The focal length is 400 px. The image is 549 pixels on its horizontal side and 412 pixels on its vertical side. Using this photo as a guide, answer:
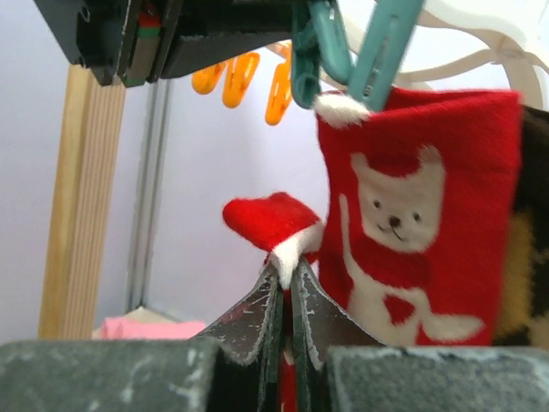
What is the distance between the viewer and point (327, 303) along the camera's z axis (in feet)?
0.32

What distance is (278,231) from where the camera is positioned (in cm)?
12.6

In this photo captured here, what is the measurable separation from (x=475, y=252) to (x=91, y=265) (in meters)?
0.28

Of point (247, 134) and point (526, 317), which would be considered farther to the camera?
point (247, 134)

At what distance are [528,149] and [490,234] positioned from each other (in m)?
0.03

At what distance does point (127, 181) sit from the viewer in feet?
2.37

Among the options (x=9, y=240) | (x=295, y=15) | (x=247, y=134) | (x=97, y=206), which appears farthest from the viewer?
(x=247, y=134)

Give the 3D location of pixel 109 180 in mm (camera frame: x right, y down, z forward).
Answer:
(-124, -19, 305)

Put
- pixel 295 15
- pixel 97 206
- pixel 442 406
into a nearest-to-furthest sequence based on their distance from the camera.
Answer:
pixel 442 406 < pixel 295 15 < pixel 97 206

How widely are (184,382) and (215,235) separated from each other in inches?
27.60

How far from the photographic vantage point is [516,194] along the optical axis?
0.11 m

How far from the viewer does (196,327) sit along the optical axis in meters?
0.67

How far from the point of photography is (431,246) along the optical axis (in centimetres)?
11.8

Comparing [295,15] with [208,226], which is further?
[208,226]

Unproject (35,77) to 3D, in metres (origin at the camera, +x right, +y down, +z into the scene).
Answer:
(-0.308, -0.166, 0.529)

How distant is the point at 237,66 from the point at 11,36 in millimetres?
354

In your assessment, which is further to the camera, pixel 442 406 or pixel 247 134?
pixel 247 134

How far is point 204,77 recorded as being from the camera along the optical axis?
26.8 centimetres

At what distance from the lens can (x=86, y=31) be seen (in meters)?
0.13

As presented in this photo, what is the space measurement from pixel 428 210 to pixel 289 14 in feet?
0.31

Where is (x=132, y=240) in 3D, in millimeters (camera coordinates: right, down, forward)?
(-271, 66, 772)

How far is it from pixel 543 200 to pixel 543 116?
2.4 cm

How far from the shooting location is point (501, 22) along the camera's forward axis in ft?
0.70
